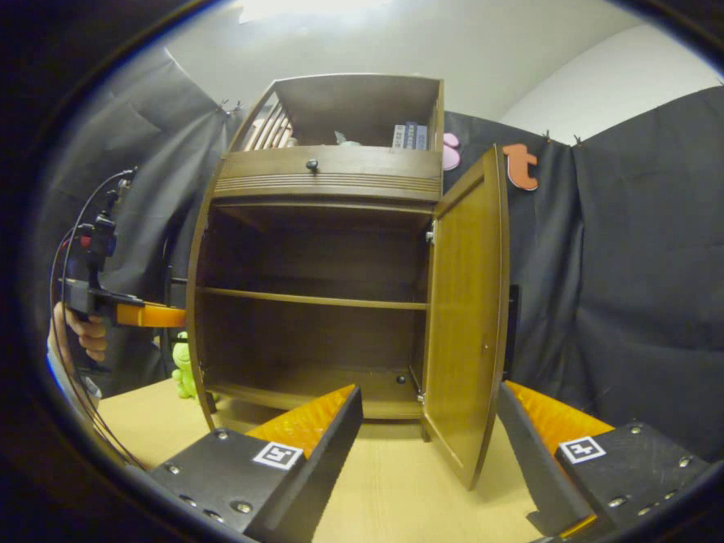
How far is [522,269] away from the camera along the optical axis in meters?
0.90

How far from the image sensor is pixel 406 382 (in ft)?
2.51

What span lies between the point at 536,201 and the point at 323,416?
3.952 ft

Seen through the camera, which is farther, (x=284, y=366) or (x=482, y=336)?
(x=284, y=366)

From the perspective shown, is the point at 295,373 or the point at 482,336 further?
the point at 295,373

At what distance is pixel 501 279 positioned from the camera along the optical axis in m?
0.24

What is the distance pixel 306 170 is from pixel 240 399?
2.102 feet

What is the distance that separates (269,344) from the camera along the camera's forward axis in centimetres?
89.9

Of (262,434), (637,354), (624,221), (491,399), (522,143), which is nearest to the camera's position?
(262,434)

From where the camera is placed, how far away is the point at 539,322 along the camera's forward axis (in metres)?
0.85

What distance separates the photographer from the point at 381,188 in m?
0.54

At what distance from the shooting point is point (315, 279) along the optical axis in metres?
0.87

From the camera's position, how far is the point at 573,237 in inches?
34.52

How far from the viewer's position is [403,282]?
2.819 ft

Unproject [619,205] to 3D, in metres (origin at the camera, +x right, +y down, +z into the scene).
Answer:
(1.036, -0.345, 0.660)

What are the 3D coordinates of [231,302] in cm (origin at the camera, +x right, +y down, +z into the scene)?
(-41.4, 10.0, 74.2)

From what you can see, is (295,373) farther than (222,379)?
Yes

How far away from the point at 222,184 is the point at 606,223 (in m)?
1.38

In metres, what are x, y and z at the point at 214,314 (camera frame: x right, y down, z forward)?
(-0.418, 0.124, 0.636)

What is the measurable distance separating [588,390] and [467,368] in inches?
38.09

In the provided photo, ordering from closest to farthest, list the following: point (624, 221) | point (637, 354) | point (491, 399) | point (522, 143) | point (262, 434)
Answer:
point (262, 434) → point (491, 399) → point (637, 354) → point (624, 221) → point (522, 143)

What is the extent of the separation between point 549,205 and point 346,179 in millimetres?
940

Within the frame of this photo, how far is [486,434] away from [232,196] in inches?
27.57
